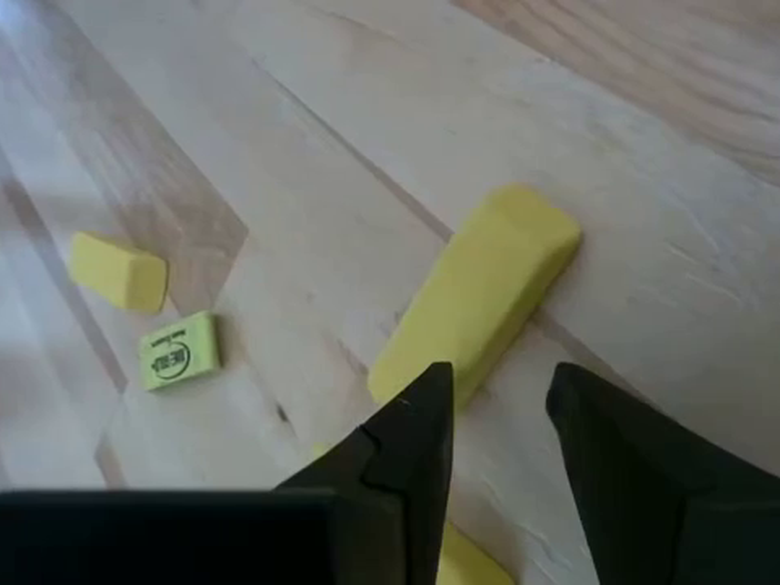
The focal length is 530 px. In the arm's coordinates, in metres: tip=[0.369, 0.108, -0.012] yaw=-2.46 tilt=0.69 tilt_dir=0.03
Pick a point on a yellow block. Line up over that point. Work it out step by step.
Yellow block: pixel (476, 291)
Spot straight below the gripper: (525, 379)
Error right in the image ≈ -0.006 m
Error up in the image ≈ 0.019 m
Image right, in the arm's axes = (cos(yaw), sin(yaw)) = (cos(-2.46), sin(-2.46)) = (-0.777, -0.630)
Image up, in the arm's axes = (-sin(yaw), cos(yaw)) = (0.630, -0.777)
Move = error right × image right + error up × image up = -0.006 × (-0.777, -0.630) + 0.019 × (0.630, -0.777) = (0.017, -0.011) m
Goal = tip + move = (0.369, 0.108) + (0.017, -0.011) = (0.386, 0.097) m
Length of the move = √(0.017² + (-0.011)²) = 0.02025 m
Lined up before moving (within 0.02 m)? 0.02025 ≥ 0.02, so no
